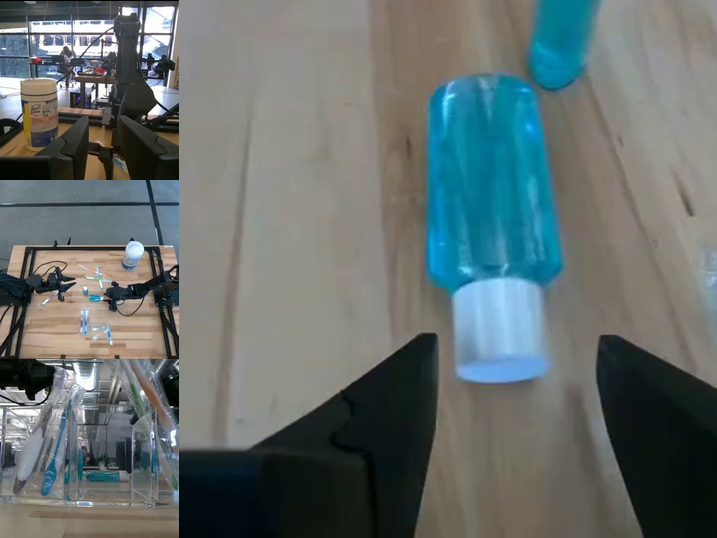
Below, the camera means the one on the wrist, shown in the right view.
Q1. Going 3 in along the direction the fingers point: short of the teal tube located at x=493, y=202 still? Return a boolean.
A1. false

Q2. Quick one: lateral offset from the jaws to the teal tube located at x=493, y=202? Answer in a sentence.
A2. In the left-right direction, the teal tube located at x=493, y=202 is displaced from the claw by 0.2 in to the left.

